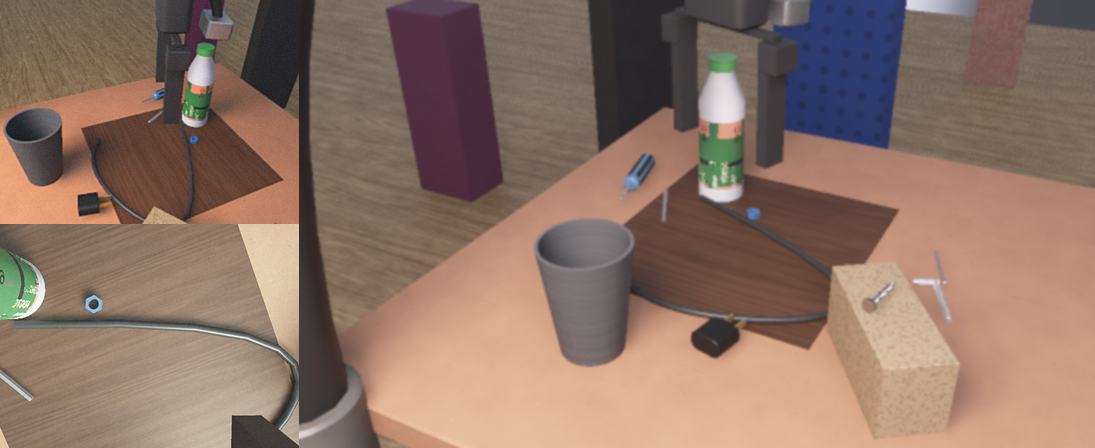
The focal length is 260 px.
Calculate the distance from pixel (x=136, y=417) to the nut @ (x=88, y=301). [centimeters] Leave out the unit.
11.0
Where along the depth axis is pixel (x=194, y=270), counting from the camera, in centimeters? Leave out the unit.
22.1
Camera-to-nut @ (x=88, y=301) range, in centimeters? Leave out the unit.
21.0
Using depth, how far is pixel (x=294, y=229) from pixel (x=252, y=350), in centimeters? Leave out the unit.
11.0
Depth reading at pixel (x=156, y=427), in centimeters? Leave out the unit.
23.1
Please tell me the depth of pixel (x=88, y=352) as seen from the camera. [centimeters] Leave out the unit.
22.1
